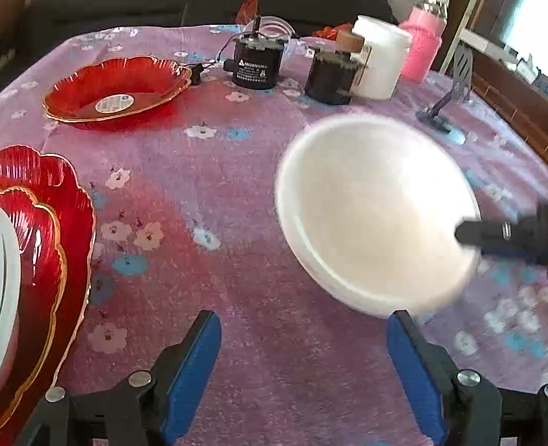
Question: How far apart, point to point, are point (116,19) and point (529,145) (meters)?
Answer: 1.713 meters

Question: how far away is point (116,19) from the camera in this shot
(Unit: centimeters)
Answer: 101.8 centimeters

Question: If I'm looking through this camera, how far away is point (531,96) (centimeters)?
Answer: 77.1 centimeters

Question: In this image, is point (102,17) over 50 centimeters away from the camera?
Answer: yes

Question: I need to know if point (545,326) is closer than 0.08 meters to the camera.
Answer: no

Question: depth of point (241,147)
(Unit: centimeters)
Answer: 26.0 centimeters

